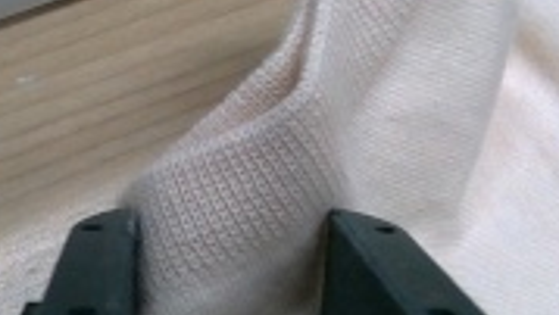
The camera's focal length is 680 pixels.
The spot at x=432, y=113 appears at a camera distance of 10.2 centimetres.
The distance from the camera to the spot at x=291, y=241 comes out to 9.1 centimetres.
Of the spot at x=129, y=73 and the spot at x=260, y=129, the one nearer the lens is the spot at x=260, y=129.
The spot at x=126, y=48 sits 13.7 centimetres from the camera.
